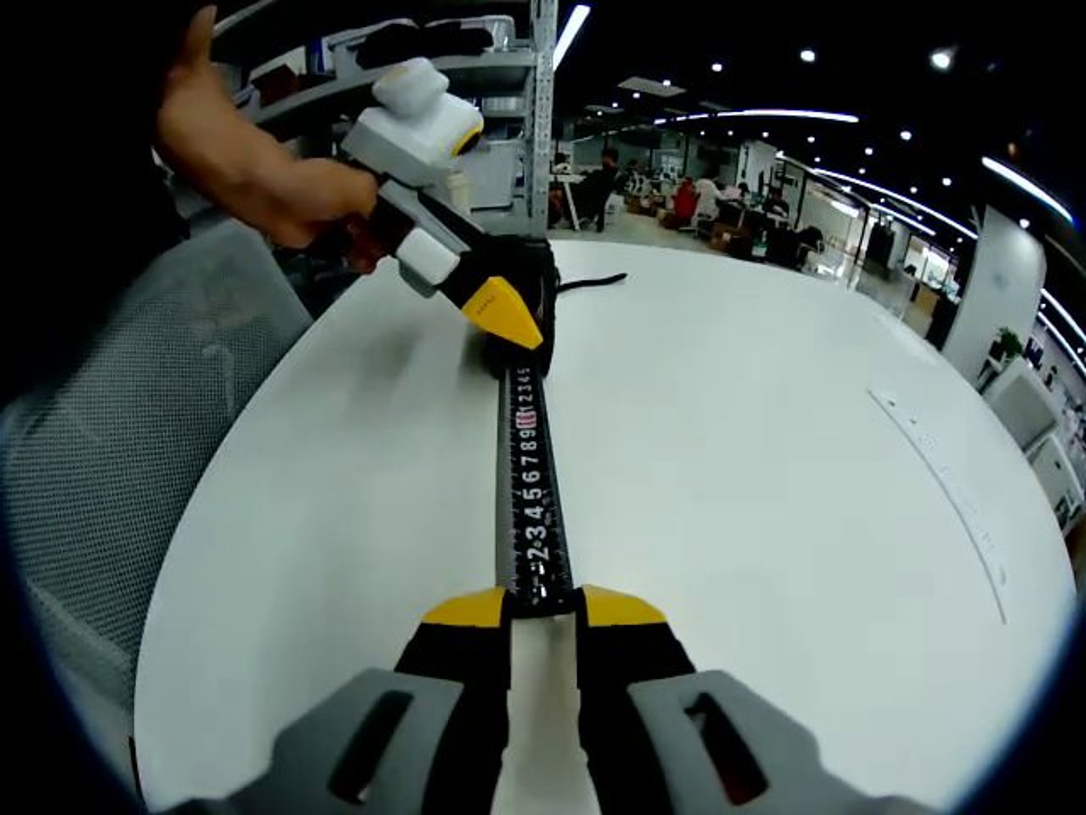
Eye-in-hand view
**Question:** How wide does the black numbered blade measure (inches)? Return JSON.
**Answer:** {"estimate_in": 1.0}

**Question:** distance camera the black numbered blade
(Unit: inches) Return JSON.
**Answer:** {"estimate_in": 5.0}

